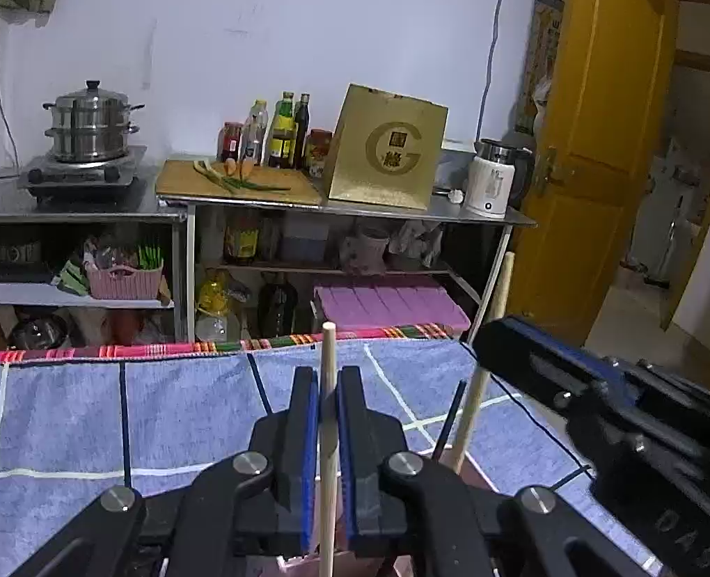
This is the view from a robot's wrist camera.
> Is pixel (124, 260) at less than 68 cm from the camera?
no
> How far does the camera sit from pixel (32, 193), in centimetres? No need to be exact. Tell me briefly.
The depth of pixel (32, 193) is 86 cm.
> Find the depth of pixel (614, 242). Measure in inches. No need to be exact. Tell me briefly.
Pixel (614, 242) appears at a camera distance of 69 in.
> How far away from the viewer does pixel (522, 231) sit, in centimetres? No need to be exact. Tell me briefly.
The camera is separated from pixel (522, 231) by 147 cm.
